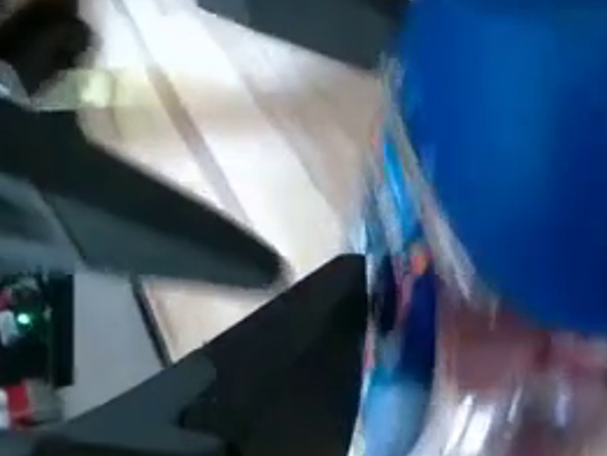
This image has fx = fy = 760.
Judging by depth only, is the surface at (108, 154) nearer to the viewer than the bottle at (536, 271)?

No

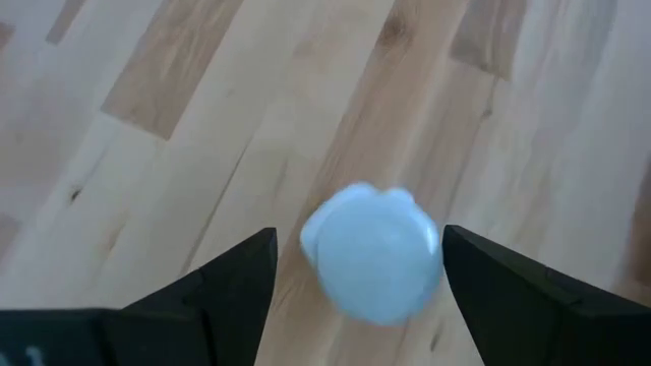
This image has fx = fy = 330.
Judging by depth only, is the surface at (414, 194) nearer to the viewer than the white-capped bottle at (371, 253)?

No

